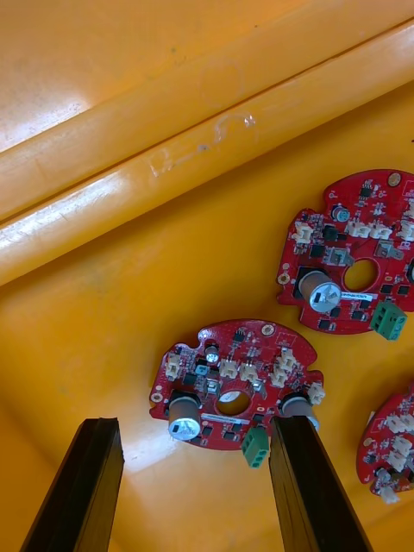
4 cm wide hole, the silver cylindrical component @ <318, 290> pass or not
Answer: Yes
